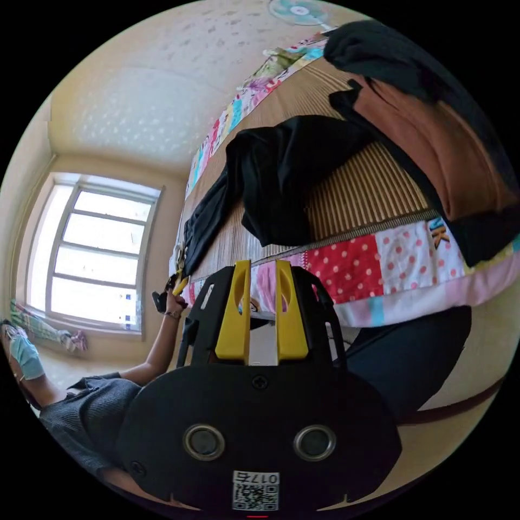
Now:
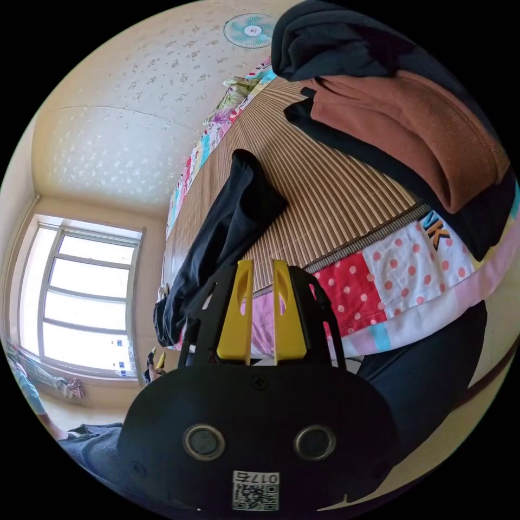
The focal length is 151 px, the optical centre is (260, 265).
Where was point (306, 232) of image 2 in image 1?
[331, 208]
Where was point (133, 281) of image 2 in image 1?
[148, 238]
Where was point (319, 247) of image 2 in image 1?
[340, 223]
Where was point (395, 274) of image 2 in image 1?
[397, 258]
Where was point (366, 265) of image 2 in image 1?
[376, 245]
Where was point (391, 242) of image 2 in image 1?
[400, 233]
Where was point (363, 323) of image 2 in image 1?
[364, 294]
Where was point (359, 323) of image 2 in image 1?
[360, 293]
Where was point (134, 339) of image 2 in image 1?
[142, 294]
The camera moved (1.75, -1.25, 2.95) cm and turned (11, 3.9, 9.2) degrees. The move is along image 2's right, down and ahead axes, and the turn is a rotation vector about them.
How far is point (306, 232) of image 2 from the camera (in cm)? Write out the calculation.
Same point in image 1: (331, 208)
Lens distortion: too large to triangulate
Estimated depth ≈ 17.1 cm
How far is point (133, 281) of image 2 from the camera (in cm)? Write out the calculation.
Same point in image 1: (148, 238)
Lens distortion: too large to triangulate
Estimated depth ≈ 127.9 cm
